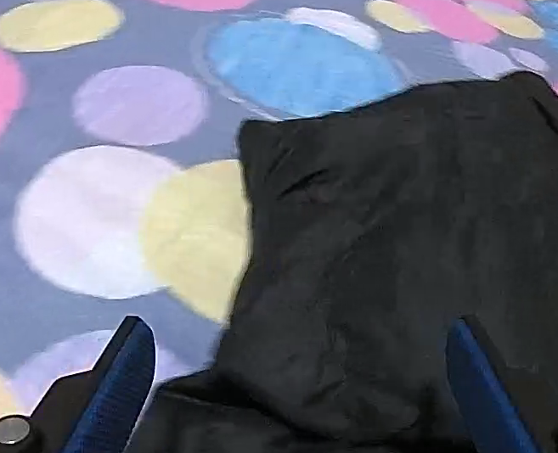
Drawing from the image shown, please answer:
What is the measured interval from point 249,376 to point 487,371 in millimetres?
88

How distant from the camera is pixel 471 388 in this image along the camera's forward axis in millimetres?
95

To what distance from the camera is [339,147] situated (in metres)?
0.263

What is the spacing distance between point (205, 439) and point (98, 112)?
0.660 feet

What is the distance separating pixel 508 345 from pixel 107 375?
0.170 metres

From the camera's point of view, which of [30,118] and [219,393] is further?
[30,118]

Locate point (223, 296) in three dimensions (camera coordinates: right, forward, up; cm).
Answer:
(-2.3, 21.7, -2.9)

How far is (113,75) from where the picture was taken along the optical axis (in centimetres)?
31.2

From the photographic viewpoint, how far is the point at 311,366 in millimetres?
168

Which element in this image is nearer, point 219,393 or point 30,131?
point 219,393

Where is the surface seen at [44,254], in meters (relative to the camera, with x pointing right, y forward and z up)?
(-0.101, 0.210, -0.013)

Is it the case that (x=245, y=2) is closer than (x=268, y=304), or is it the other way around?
(x=268, y=304)

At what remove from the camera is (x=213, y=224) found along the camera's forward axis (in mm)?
243

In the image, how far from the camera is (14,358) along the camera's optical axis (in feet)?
0.577

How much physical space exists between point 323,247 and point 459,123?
13.3 cm

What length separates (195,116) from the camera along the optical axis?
296 mm

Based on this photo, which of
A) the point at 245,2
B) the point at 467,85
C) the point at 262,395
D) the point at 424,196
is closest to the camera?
the point at 262,395

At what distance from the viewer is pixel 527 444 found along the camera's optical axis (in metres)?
0.069

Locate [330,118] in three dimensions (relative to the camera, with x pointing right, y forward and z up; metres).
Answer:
(0.028, 0.283, 0.060)

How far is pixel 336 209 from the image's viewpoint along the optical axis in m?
0.230

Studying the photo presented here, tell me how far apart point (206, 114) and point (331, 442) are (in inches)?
8.19

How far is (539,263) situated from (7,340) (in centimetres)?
24.2

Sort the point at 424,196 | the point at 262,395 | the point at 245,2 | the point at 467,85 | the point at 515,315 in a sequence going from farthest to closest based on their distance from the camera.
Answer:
the point at 245,2, the point at 467,85, the point at 424,196, the point at 515,315, the point at 262,395
